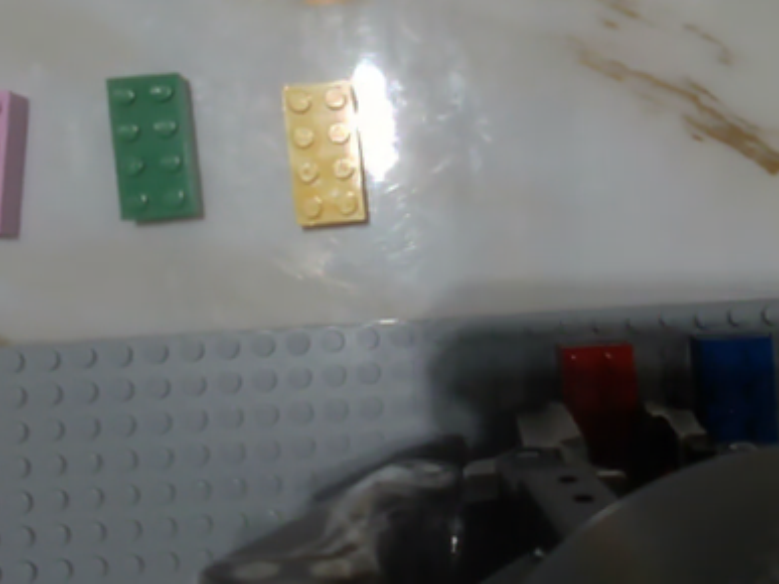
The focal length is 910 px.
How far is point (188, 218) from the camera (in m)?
0.21
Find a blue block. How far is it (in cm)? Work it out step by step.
Location: (733, 361)
Endpoints: (697, 394), (774, 388)
Apparent size = √((774 - 697)² + (394 - 388)²) = 77 px
Real size ≈ 1.7 cm
Distance = focal length × real size / apparent size = 910 × 1.7 / 77 = 20.1 cm
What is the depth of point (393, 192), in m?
0.21
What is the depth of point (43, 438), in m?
0.21
